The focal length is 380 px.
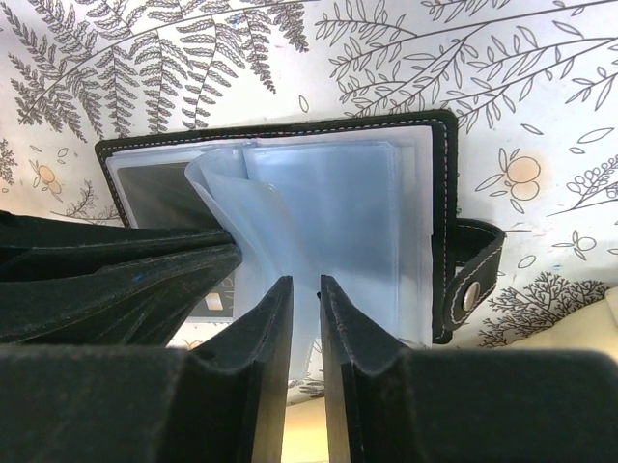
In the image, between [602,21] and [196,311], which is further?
[196,311]

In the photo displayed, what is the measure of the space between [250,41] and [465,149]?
3.39 inches

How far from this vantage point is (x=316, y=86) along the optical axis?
137 millimetres

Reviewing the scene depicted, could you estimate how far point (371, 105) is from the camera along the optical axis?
0.134 metres

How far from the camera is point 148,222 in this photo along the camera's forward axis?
0.590 ft

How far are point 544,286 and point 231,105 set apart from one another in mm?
143

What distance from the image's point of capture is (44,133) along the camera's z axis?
18.8cm

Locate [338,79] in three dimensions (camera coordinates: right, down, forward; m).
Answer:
(0.010, -0.055, 0.133)

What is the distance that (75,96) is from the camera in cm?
17.1

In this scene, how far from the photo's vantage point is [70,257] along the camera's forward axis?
127 millimetres

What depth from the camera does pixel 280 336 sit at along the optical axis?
0.092 m

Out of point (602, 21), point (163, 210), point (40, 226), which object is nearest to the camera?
point (602, 21)

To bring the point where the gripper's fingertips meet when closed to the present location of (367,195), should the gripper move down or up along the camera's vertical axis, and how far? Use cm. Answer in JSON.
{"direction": "up", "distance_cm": 3.5}

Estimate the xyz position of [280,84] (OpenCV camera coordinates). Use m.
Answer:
(-0.011, -0.056, 0.140)

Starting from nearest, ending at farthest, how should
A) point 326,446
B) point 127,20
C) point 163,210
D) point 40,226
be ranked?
point 40,226 → point 127,20 → point 163,210 → point 326,446

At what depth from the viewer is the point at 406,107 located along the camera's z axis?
13.1 centimetres

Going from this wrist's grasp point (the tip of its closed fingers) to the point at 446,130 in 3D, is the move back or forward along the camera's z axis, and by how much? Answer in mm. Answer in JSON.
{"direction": "back", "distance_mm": 22}

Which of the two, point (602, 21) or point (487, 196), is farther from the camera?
point (487, 196)

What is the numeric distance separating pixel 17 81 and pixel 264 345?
186mm

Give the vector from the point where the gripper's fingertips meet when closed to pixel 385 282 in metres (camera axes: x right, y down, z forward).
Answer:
(0.033, 0.000, 0.009)

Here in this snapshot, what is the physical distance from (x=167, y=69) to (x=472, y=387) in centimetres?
16.0

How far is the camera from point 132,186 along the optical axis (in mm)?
172

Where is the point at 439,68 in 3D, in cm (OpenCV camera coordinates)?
(4.2, -5.4, 12.2)

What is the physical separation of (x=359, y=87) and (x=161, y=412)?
125 mm

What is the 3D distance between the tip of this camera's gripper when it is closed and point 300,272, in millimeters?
21

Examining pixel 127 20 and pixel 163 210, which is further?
pixel 163 210
